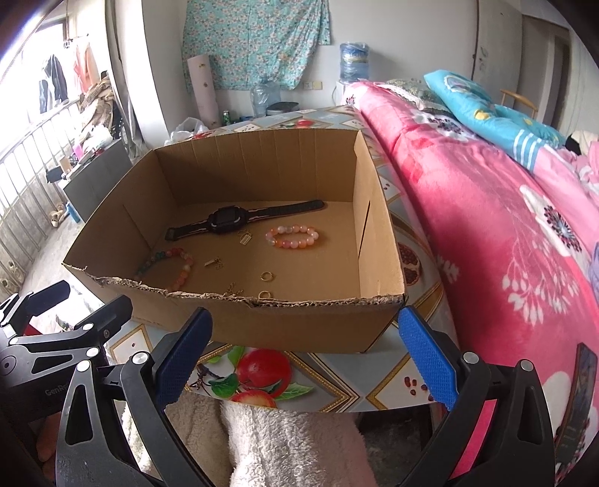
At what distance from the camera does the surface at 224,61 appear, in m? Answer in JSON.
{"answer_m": 1.490}

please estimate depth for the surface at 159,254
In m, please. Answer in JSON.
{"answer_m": 0.271}

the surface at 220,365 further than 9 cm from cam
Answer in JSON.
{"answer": true}

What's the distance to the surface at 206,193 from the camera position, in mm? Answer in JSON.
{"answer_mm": 332}

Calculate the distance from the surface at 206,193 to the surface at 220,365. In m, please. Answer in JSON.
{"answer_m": 0.256}

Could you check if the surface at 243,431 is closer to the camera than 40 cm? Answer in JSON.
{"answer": true}

